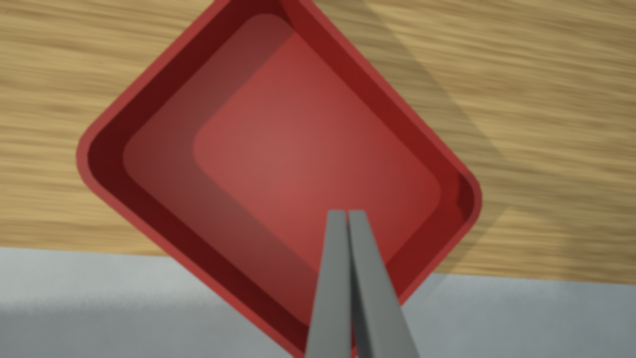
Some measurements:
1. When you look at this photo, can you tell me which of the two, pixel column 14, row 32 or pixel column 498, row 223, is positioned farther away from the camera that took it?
Pixel column 498, row 223 lies farther out.
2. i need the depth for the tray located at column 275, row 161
I'd estimate 214 mm.
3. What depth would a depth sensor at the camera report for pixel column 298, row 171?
It's about 216 mm away.
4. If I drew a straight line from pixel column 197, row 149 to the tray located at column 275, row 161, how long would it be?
51 mm or so.
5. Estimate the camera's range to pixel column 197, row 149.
206 mm, roughly.
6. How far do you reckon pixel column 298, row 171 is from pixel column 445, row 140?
Estimated: 111 mm.
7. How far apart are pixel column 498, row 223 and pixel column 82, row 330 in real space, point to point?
Close to 301 mm.
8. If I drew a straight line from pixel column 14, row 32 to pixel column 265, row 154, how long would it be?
~163 mm
